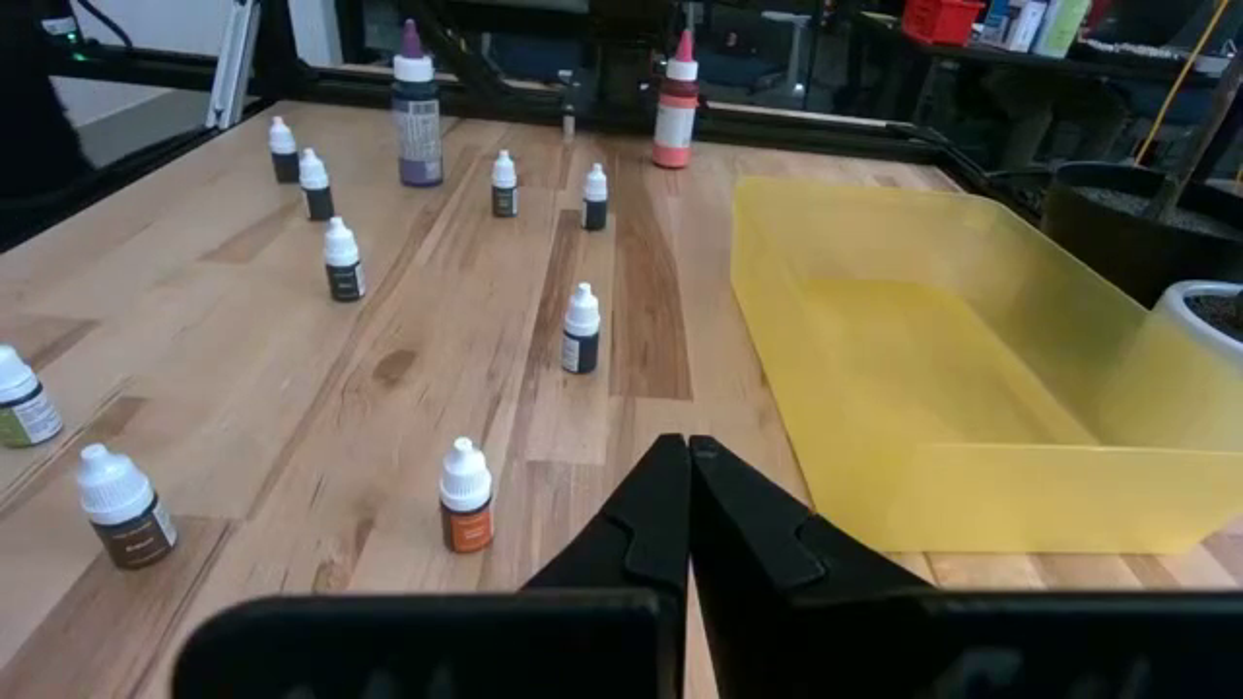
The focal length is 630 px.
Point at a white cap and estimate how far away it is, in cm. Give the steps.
Position in the image: (463, 478)
Edges: (465, 437), (465, 511)
Span in the image = 511 - 437 = 74 px
True span ~ 2.7 cm
Distance from the camera = focal length * true span / span in the image = 630 * 2.7 / 74 = 23.0 cm
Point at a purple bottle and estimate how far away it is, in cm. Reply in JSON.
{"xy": [416, 96], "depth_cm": 48.0}
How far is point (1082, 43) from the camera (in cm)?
236.7
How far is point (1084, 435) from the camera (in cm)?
33.0
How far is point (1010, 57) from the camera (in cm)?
232.7
